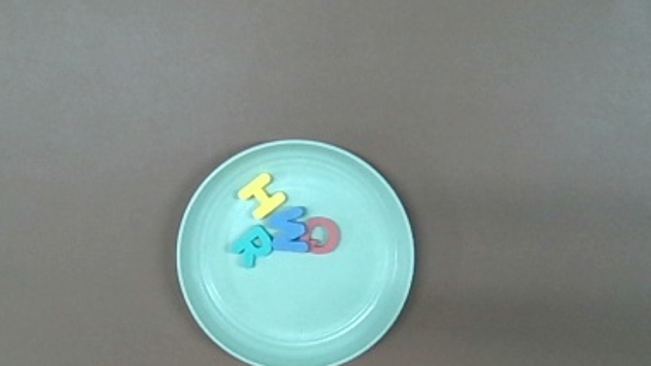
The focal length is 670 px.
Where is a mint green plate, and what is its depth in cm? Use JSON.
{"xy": [296, 311], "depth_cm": 58.9}
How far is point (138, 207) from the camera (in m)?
0.58
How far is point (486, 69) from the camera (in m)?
0.56
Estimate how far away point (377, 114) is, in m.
0.56
